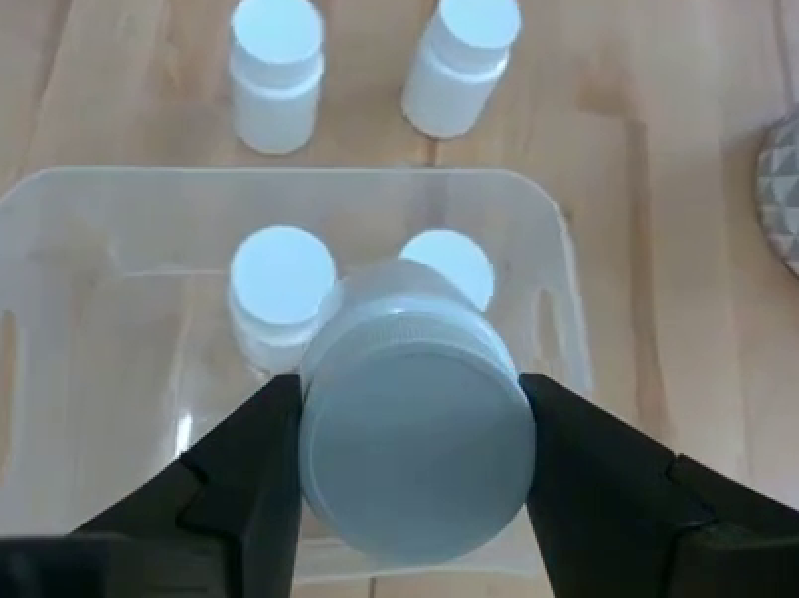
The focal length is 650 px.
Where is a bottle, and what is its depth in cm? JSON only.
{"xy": [474, 26], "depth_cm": 26.9}
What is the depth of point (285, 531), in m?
0.084
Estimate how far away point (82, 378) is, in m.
0.272
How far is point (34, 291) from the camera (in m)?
0.279
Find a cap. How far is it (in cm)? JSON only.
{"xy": [275, 58], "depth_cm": 25.1}
